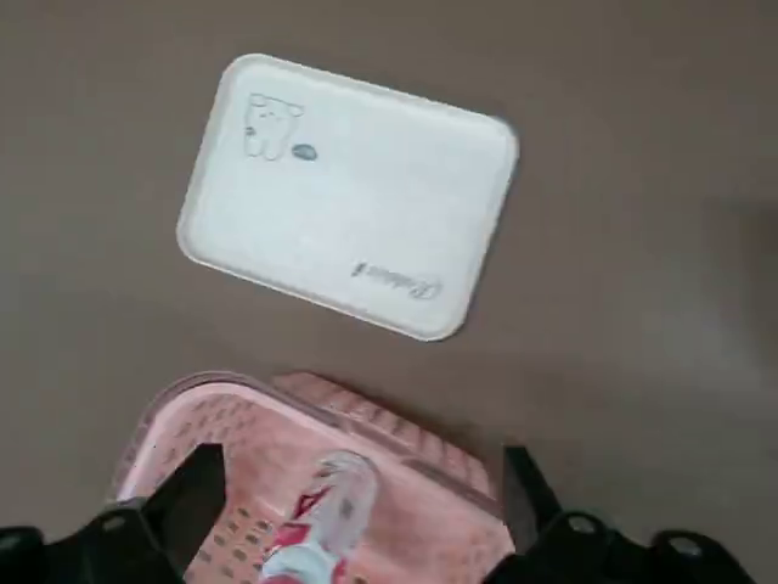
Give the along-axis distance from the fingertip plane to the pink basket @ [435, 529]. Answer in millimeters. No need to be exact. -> 284 mm
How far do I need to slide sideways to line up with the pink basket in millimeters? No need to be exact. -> 47 mm right
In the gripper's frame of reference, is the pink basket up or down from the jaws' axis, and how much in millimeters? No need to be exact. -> 215 mm down
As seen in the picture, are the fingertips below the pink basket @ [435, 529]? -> no
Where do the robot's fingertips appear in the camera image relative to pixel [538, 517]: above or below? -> above
